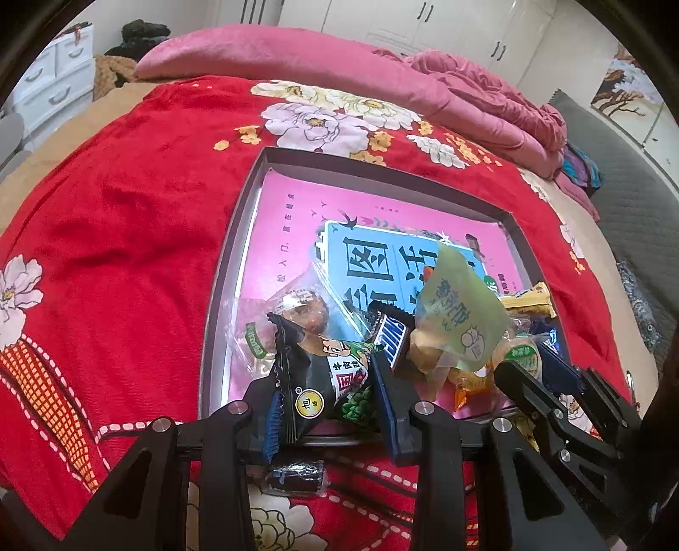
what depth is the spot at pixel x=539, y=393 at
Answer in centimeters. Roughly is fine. 10
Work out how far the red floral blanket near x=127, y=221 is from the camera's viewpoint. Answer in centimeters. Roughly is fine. 16
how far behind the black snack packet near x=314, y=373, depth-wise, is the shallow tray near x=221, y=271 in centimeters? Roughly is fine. 4
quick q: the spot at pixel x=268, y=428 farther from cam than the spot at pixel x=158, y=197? No.
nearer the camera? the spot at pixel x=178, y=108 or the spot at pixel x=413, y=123 spot at pixel x=178, y=108
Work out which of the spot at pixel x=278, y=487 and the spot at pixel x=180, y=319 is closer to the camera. spot at pixel x=278, y=487
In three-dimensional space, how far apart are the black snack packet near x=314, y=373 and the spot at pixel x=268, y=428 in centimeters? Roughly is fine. 3
